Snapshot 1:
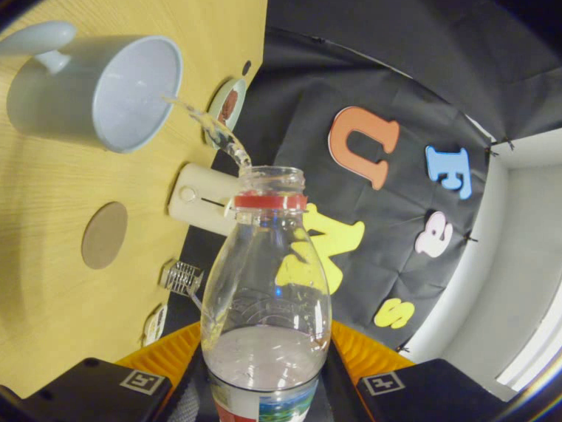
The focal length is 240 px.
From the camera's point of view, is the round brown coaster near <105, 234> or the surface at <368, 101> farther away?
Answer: the surface at <368, 101>
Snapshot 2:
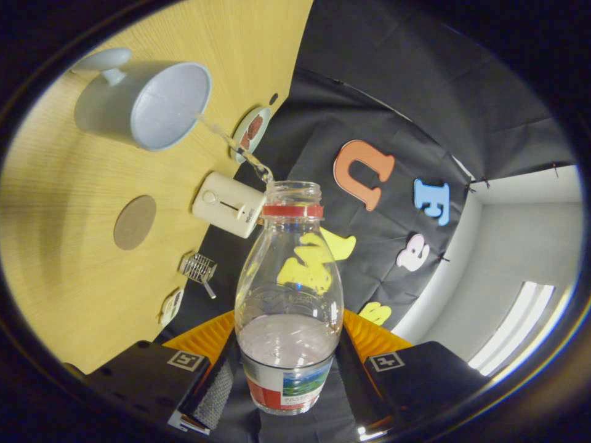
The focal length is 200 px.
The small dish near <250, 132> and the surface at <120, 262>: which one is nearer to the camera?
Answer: the surface at <120, 262>
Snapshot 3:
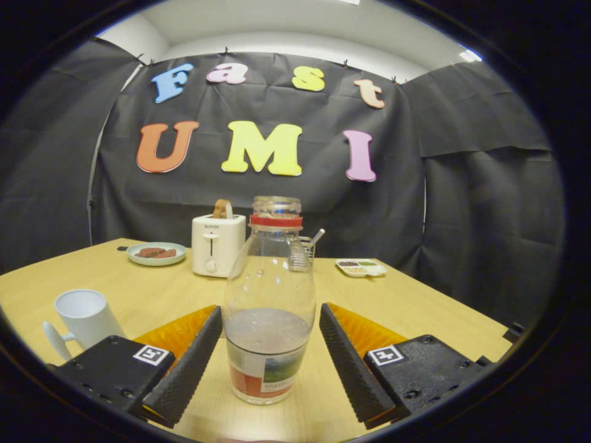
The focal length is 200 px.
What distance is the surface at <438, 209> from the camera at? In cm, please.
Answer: 87.5 centimetres
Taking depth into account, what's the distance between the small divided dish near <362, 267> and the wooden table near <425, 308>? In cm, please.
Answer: 27.6 centimetres
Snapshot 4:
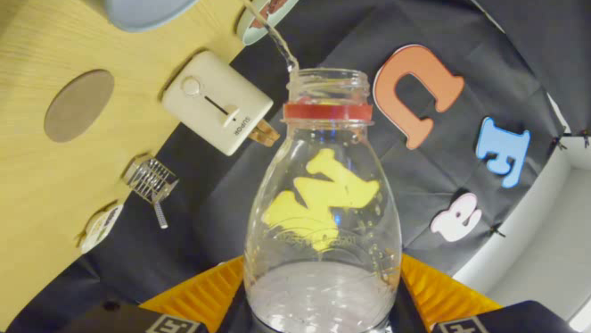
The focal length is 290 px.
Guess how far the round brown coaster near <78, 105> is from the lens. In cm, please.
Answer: 23.8 centimetres
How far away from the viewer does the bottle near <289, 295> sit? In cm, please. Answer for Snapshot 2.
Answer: 8.5 centimetres
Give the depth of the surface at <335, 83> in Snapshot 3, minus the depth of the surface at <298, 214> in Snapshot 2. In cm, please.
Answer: 78.9 centimetres
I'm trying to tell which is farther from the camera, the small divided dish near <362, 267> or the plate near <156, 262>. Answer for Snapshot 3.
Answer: the small divided dish
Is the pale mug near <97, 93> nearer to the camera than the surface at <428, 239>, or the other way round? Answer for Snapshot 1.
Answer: the pale mug near <97, 93>
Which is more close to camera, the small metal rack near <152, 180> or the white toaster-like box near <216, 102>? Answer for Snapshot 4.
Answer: the white toaster-like box
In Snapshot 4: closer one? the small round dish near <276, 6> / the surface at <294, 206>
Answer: the surface at <294, 206>
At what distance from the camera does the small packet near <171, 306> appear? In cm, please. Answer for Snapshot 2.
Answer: 51.3 centimetres
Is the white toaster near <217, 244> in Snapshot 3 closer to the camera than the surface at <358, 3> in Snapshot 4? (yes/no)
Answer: yes
